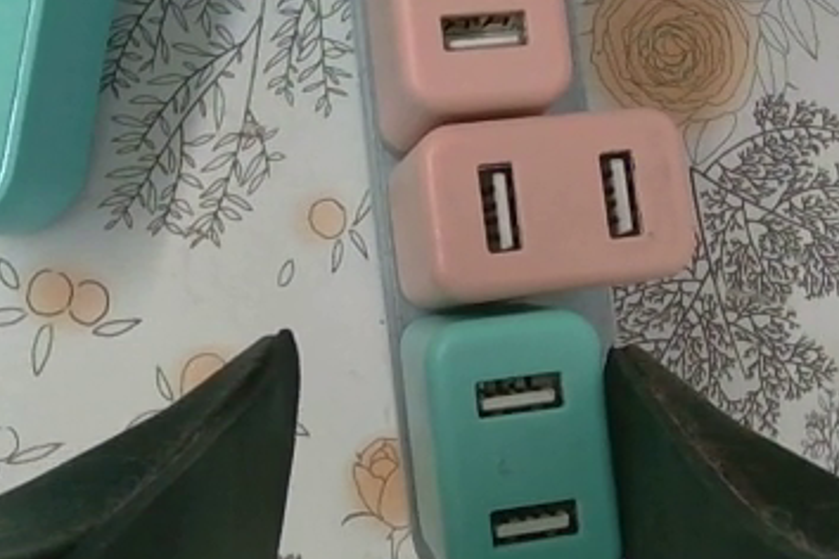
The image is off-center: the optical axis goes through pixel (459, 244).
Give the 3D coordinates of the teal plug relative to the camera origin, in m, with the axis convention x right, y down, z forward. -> (0.008, 0.029, 0.129)
